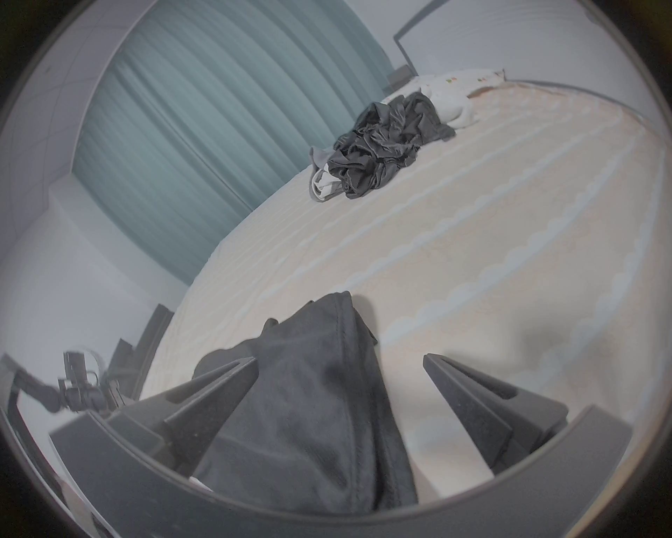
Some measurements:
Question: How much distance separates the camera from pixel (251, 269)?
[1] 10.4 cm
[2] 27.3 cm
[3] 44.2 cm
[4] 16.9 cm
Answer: [3]

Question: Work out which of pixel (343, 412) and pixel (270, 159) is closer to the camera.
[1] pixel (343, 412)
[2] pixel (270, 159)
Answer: [1]

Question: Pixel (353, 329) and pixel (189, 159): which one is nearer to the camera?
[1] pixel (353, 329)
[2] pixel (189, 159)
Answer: [1]

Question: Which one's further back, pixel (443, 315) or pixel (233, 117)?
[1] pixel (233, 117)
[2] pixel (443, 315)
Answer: [1]

